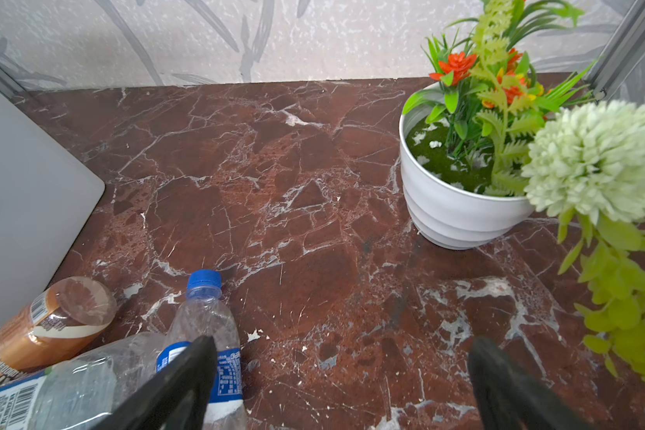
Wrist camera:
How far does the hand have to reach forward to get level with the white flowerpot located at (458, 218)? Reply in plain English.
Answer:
11.1 cm.
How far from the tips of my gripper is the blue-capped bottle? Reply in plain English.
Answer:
18.7 cm away.
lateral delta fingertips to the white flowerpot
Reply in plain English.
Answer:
Looks like 9.4 cm to the right.
